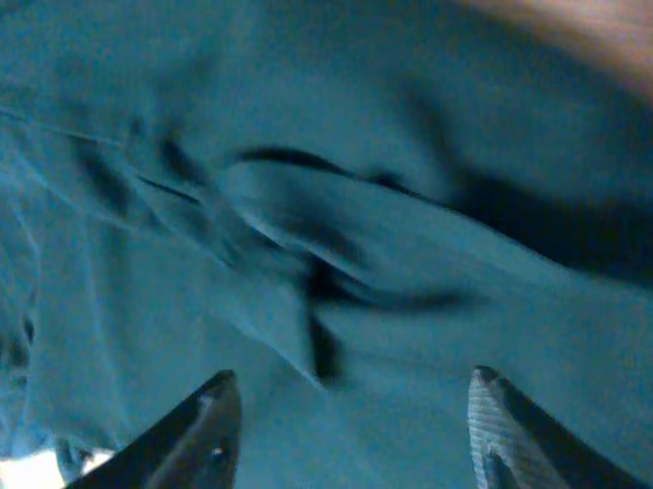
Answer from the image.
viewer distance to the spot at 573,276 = 15.5 cm
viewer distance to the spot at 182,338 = 26.4 cm
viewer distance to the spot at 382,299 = 19.4 cm
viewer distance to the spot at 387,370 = 20.5 cm
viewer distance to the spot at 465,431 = 19.6 cm
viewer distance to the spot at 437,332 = 18.7 cm
